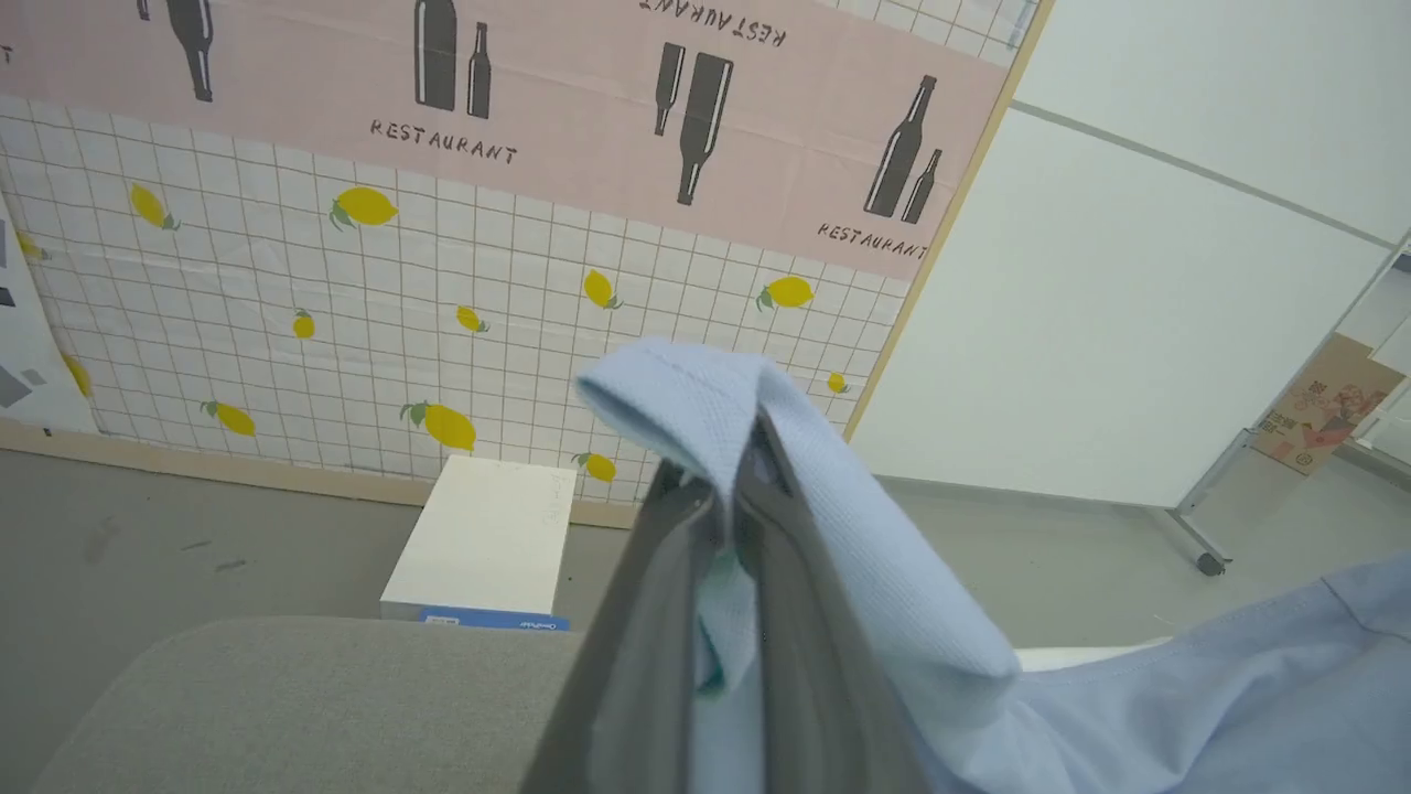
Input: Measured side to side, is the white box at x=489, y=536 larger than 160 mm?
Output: Yes
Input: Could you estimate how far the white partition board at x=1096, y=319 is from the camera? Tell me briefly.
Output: The camera is separated from the white partition board at x=1096, y=319 by 1102 mm.
